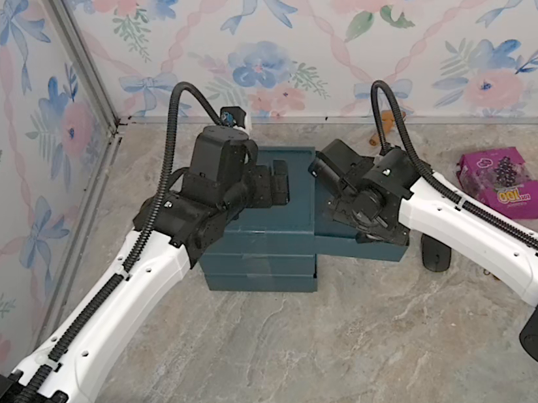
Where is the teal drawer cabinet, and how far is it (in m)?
(267, 250), 0.819 m
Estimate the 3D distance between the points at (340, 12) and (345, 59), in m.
0.124
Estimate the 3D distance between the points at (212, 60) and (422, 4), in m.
0.487
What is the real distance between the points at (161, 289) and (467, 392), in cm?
59.2
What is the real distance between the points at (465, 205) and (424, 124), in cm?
70.6
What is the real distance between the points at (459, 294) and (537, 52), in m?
0.591
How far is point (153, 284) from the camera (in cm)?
48.6
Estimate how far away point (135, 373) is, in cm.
84.9
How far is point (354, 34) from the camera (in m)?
1.089
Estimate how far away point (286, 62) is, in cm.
114.7
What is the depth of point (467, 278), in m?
0.966
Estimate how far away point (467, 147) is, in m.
1.188
